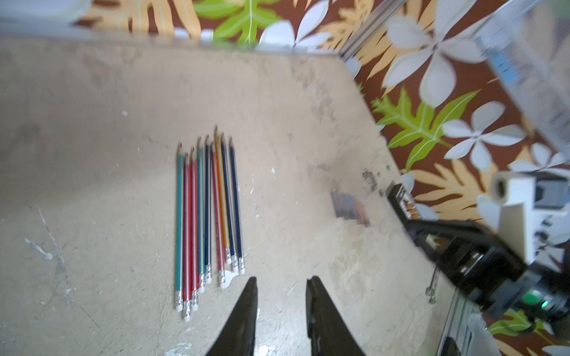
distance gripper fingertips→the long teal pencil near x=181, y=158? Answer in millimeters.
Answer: 228
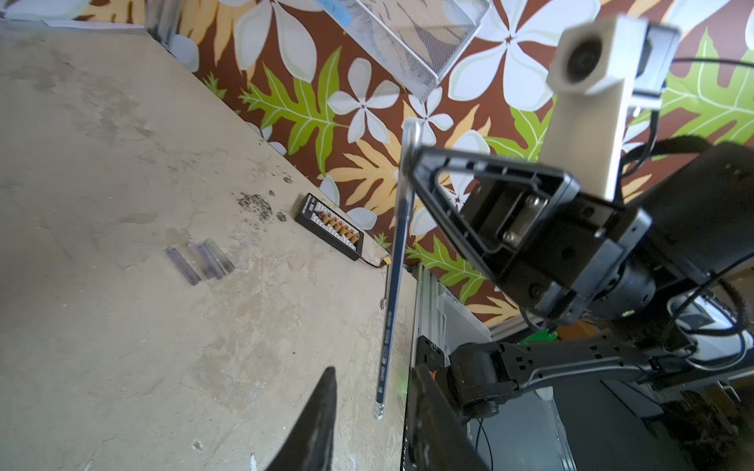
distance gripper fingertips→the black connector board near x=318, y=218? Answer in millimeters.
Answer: 420
